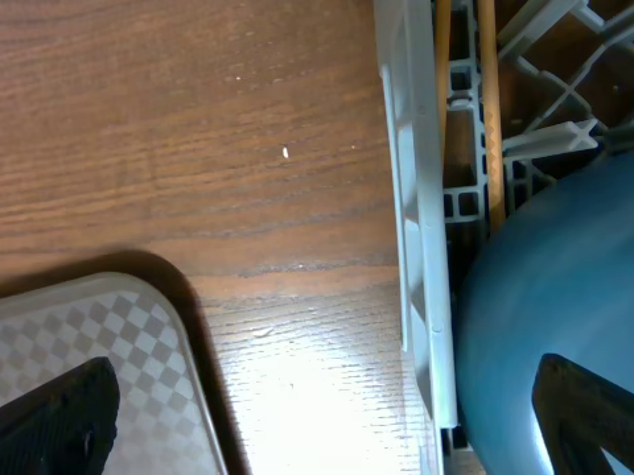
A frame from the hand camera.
Estimate depth: the dark-blue bowl at (610, 264). In inches, please. No need to be exact. Answer in a sentence.
The estimated depth of the dark-blue bowl at (610, 264) from the camera is 6 in.
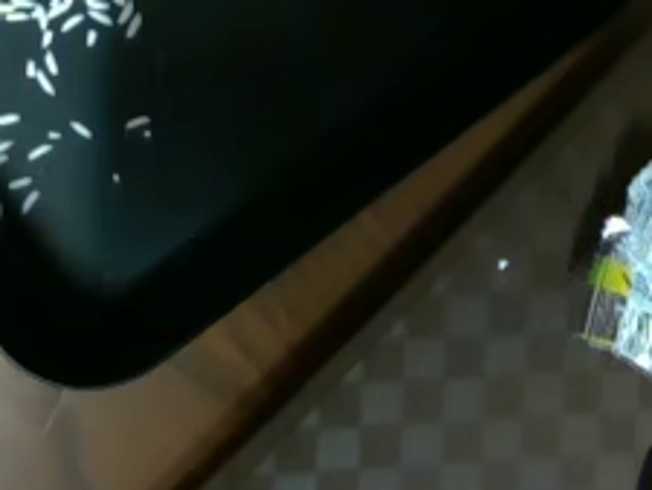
Estimate depth: the black tray at (427, 13). In inches, please. No need to be exact. Answer in a sentence.
The estimated depth of the black tray at (427, 13) from the camera is 10 in.
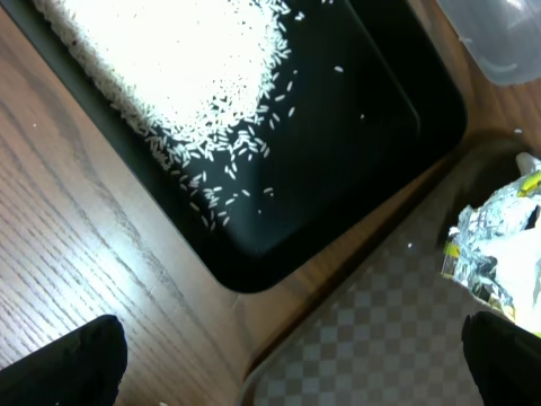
Estimate depth: the shallow black tray at (381, 134). In inches, please. No need to be exact. Answer in a sentence.
The estimated depth of the shallow black tray at (381, 134) from the camera is 10 in.
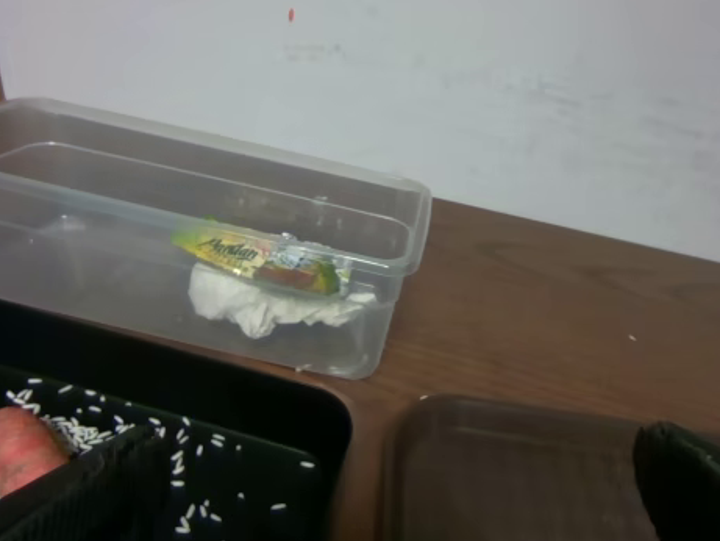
Estimate depth: the wrapper at (269, 279). In inches, please. No need to be exact. Answer in a sentence.
The estimated depth of the wrapper at (269, 279) from the camera is 12 in.
